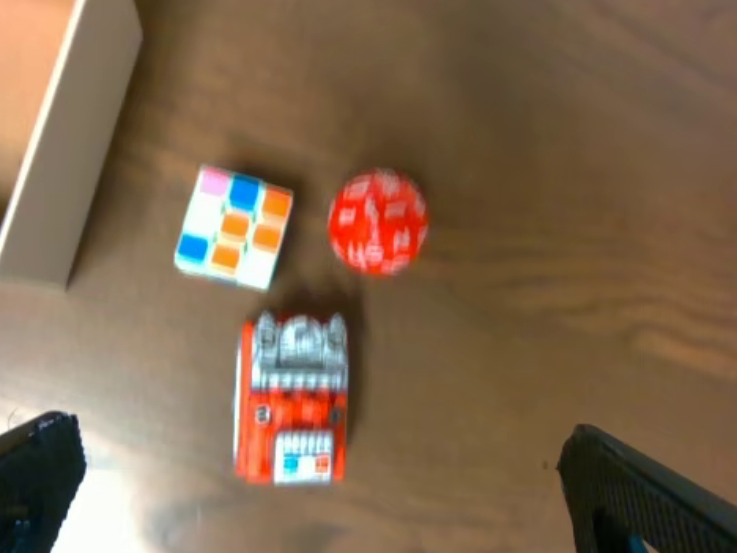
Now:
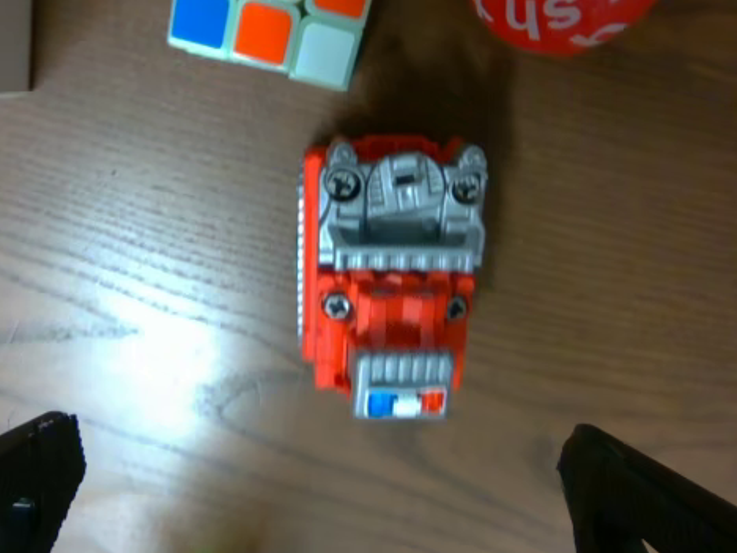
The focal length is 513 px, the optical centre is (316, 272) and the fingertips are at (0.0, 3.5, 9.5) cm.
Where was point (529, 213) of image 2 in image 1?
[382, 371]
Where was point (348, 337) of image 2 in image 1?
[269, 435]
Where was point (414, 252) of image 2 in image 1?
[307, 374]
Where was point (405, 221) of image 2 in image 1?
[302, 362]
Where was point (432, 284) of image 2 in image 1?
[319, 398]
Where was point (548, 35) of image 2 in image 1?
[370, 266]
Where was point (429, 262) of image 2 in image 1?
[316, 381]
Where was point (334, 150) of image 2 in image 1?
[261, 319]
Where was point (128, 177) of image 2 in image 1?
[121, 350]
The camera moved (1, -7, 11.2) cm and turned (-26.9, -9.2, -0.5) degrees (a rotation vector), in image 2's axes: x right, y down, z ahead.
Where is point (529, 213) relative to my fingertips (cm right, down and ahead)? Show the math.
Same point in image 1: (382, 371)
Lens distortion: small
Corrected for the turn = (382, 371) rotated by (26.9, 9.2, 0.5) degrees = (472, 125)
Parallax in y = 125 - 213 = -88 px
Pixels from centre = 125 - 272 = -147 px
Depth = (focal length · move down - pixels from centre · move ahead) / parallax = (513 · (-7) - (-147) · 11.2) / (-88) = (-3591 - (-1646.4)) / (-88) = -1944.6 / (-88) = 22.1 cm
Right of the camera = (x - centre x) · depth / focal length = (529 - 316) · 22.1 / 513 = 9.2 cm
Down from the camera = (y - centre y) · depth / focal length = (213 - 272) · 22.1 / 513 = -2.5 cm
Offset = (right, down, depth) - fingertips = (9.2, -2.5, 22.1) - (0.0, 3.5, 9.5) = (9.2, -6.0, 12.6) cm
Would the fingertips close on that exact spot? no
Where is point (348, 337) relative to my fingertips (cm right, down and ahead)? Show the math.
Same point in image 1: (269, 435)
Lens distortion: small
Corrected for the turn = (269, 435) rotated by (26.9, 9.2, 0.5) degrees = (353, 188)
Parallax in y = 188 - 337 = -149 px
Pixels from centre = 188 - 272 = -84 px
Depth = (focal length · move down - pixels from centre · move ahead) / parallax = (513 · (-7) - (-84) · 11.2) / (-149) = (-3591 - (-940.8)) / (-149) = -2650.2 / (-149) = 17.8 cm
Right of the camera = (x - centre x) · depth / focal length = (348 - 316) · 17.8 / 513 = 1.1 cm
Down from the camera = (y - centre y) · depth / focal length = (337 - 272) · 17.8 / 513 = 2.3 cm
Offset = (right, down, depth) - fingertips = (1.1, 2.3, 17.8) - (0.0, 3.5, 9.5) = (1.1, -1.2, 8.3) cm
Would the fingertips close on that exact spot? no
